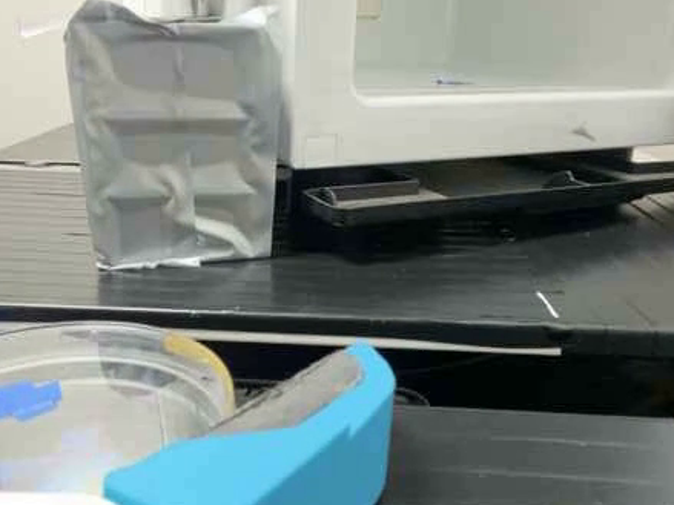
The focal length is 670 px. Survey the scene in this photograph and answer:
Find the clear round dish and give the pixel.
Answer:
(122, 412)

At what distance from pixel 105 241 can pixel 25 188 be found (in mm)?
193

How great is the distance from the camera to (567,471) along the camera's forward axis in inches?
6.91

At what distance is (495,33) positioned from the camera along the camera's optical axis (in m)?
0.620

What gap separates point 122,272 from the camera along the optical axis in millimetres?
317

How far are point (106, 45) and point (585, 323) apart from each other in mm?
231

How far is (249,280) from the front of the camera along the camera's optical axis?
1.028ft

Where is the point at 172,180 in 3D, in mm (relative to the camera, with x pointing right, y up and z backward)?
(-78, 34, -314)

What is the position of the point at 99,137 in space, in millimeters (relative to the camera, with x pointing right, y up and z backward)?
(-108, 52, -299)

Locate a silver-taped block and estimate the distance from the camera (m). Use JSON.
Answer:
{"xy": [174, 143], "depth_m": 0.309}

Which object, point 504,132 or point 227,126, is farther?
point 504,132

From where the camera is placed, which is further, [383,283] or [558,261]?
[558,261]

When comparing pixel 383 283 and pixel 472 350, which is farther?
pixel 383 283

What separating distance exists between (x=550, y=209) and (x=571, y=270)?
0.064 metres

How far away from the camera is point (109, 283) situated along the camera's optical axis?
0.999 feet

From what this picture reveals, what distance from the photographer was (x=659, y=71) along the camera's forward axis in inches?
19.33

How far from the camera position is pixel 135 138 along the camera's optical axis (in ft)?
0.996

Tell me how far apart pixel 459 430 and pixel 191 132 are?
19.0 cm

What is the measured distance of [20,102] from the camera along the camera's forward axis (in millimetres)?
1049
